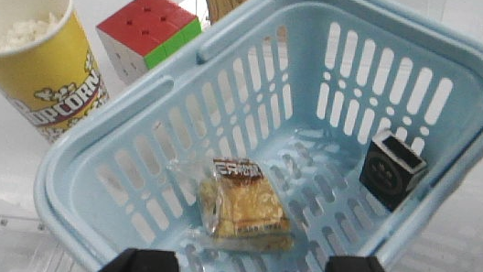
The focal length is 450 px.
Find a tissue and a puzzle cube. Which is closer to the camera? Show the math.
Tissue: pixel (392, 170), depth ≈ 42.4 cm
Puzzle cube: pixel (148, 31), depth ≈ 52.7 cm
Compare the depths: 42.4 < 52.7
Closer to the camera: tissue
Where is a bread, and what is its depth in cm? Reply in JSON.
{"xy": [242, 207], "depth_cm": 41.8}
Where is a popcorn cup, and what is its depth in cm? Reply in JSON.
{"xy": [33, 55], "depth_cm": 40.7}
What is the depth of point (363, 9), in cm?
38.6
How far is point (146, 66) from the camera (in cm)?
51.4
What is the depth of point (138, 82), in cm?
34.8
